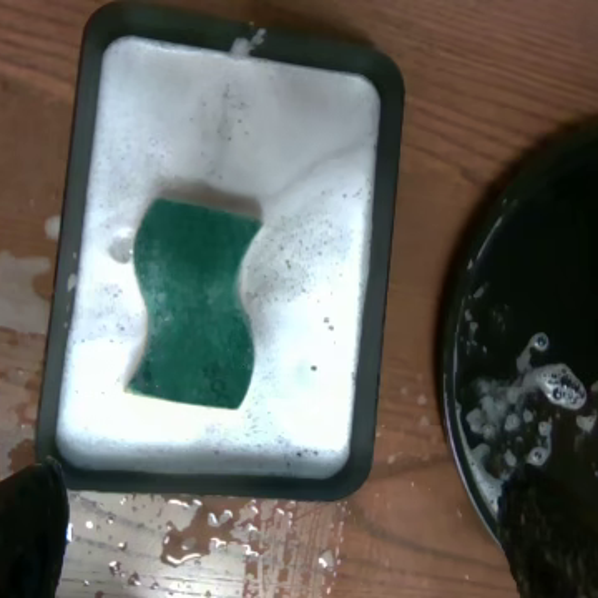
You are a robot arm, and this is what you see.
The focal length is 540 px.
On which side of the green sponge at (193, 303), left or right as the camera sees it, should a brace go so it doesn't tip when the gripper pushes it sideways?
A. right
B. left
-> B. left
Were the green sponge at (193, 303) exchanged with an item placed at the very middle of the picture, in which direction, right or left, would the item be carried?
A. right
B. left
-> B. left
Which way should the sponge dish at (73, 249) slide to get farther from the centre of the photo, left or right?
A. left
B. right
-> A. left
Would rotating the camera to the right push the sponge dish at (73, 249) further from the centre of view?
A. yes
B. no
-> A. yes
